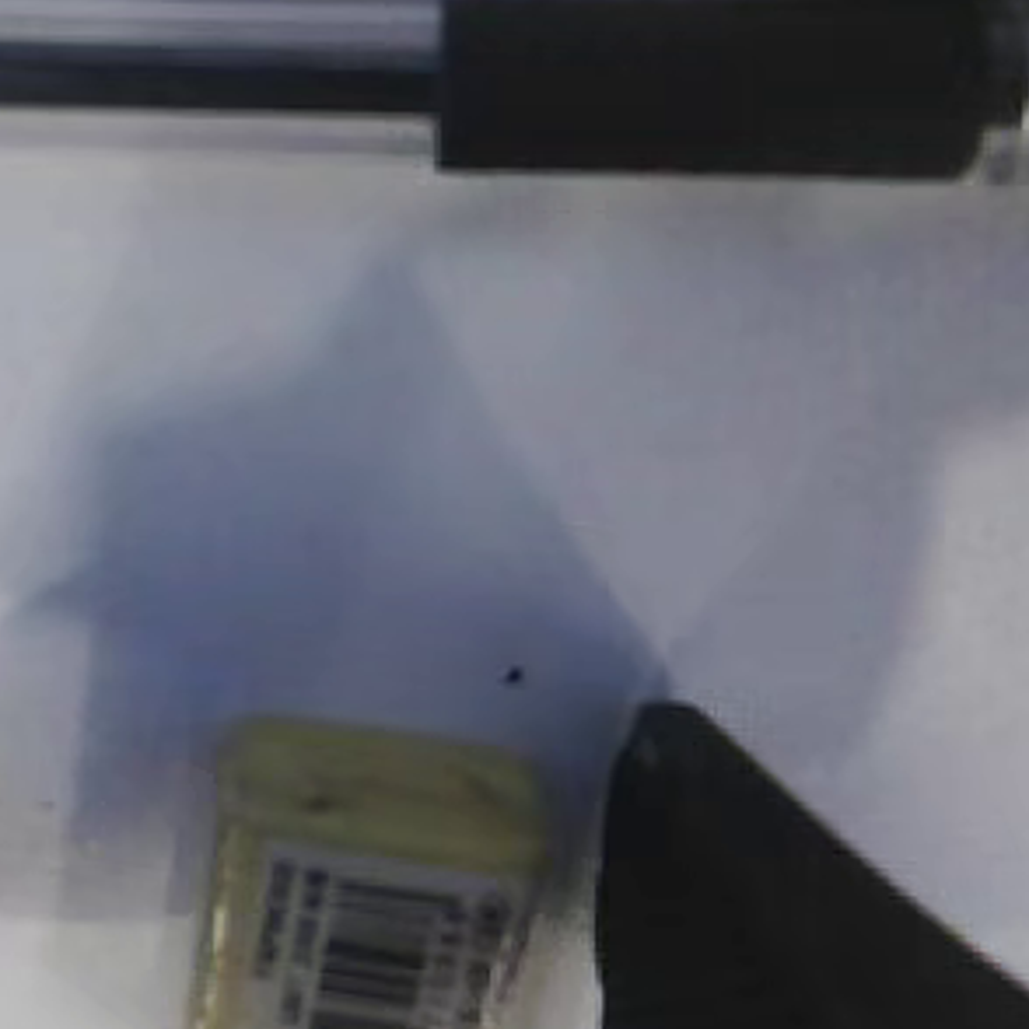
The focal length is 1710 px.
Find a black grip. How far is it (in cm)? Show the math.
Location: (565, 82)
Opposite edges: (443, 77), (996, 88)
Size in the image = √((996 − 443)² + (88 − 77)²) = 553 px
Real size ≈ 3.0 cm
Depth = focal length × real size ÷ size in the image = 1710 × 3.0 ÷ 553 = 9.3 cm
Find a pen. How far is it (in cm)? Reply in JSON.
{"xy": [869, 47], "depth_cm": 9.5}
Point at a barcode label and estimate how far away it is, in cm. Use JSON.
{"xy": [379, 957], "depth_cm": 11.3}
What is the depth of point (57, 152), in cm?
10.7
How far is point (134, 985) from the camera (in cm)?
12.9
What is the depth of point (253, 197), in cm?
10.7
